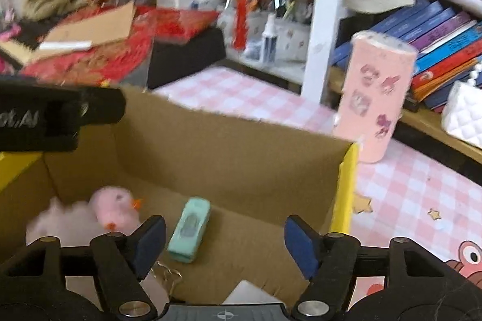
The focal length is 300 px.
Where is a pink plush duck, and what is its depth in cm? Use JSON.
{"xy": [112, 208], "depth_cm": 24.0}
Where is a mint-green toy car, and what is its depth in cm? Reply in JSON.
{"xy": [190, 230], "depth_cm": 26.2}
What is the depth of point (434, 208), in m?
0.32
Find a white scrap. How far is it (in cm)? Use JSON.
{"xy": [248, 293], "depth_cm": 20.9}
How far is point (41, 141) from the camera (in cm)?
7.6
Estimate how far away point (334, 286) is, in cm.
6.4
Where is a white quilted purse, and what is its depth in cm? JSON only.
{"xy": [478, 118], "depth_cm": 33.8}
